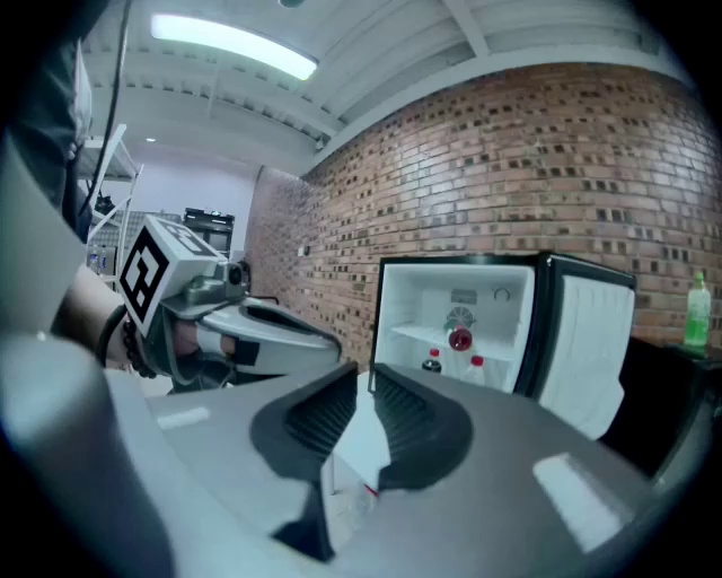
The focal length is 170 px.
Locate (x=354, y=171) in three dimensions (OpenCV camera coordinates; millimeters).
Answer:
(-68, -919, 1246)

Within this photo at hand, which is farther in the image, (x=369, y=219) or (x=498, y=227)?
(x=369, y=219)

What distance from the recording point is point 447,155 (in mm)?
718

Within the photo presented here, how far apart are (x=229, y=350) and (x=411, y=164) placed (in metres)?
1.156

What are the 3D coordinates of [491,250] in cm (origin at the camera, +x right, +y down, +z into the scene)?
(52.8, -13.7, 59.9)

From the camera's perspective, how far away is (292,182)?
2.338m

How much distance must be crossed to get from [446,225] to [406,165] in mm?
487

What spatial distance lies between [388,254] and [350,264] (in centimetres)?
34.1

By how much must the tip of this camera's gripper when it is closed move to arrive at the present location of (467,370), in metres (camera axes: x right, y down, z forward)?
(0.283, 0.178, 0.273)

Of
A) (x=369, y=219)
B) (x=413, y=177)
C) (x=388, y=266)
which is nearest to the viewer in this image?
(x=388, y=266)

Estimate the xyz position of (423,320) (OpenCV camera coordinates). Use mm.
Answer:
(230, 139, 618)

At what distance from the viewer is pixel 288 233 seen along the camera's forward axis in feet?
7.253

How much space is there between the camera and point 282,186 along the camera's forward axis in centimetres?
271.0

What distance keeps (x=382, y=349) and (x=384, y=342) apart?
0.023m

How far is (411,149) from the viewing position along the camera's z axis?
0.876 m

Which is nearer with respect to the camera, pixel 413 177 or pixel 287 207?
pixel 413 177

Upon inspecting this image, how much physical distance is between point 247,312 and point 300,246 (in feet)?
6.244

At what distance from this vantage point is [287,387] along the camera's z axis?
0.221 ft

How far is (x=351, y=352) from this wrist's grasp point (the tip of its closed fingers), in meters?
1.158

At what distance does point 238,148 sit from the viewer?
1387 mm

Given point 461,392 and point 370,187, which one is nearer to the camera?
point 461,392

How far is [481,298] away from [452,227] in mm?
392

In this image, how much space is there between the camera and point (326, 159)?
5.290ft

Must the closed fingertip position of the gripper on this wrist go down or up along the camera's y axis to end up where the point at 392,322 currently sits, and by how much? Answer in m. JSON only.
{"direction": "down", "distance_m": 0.073}

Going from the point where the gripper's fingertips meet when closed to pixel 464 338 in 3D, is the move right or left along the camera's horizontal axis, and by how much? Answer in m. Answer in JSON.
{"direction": "right", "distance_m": 0.232}

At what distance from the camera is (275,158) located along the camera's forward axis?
65.02 inches

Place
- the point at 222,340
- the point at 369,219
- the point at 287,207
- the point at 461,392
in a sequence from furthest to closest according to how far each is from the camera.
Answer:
the point at 287,207, the point at 369,219, the point at 222,340, the point at 461,392
